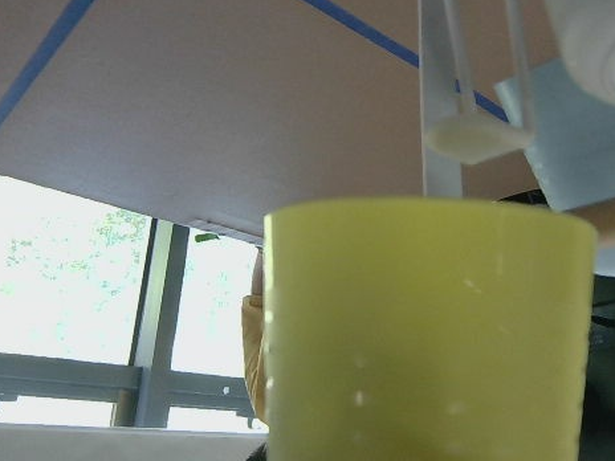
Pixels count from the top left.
camera-to-bare prong near (476, 135) distance (inches) = 5.7
front-most of the surface at (434, 456), the surface at (29, 163) = surface at (434, 456)
estimated depth of the surface at (506, 394) (inches) = 3.7
the surface at (549, 127) camera range (inches) = 8.5
